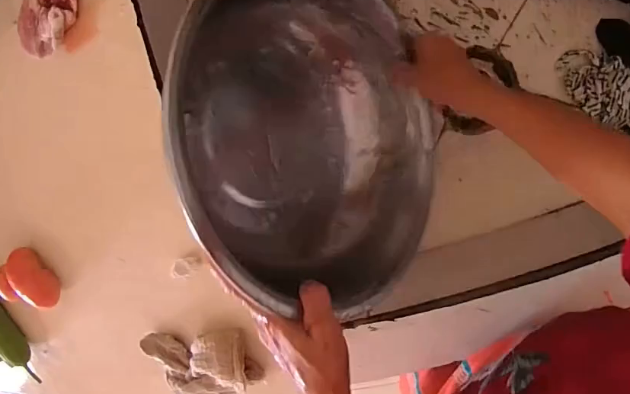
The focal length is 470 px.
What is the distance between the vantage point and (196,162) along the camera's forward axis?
1.397ft

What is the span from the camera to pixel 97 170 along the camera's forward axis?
1.737 ft

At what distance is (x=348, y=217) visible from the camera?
505 millimetres

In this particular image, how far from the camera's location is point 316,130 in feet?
1.708

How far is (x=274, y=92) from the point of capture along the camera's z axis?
50.1 centimetres

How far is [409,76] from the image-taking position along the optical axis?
0.485 meters

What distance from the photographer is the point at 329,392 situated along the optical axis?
350mm

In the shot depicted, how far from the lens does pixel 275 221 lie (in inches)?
18.83

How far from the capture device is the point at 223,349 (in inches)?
21.89
